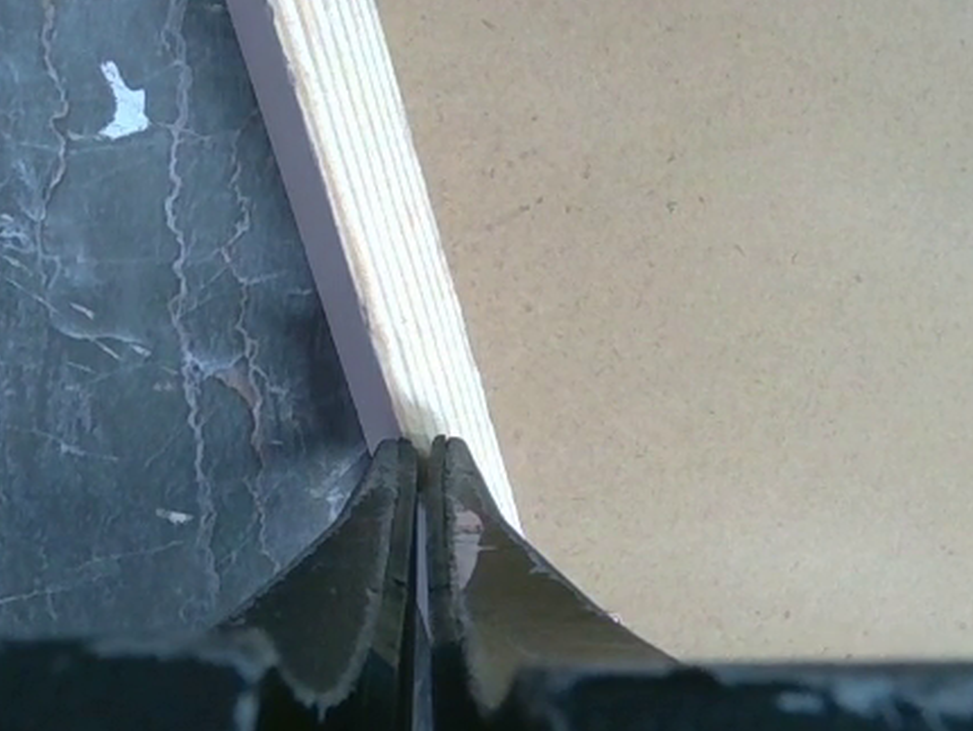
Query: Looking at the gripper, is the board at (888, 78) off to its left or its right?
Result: Right
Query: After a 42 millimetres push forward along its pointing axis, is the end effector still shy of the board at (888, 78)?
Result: Yes
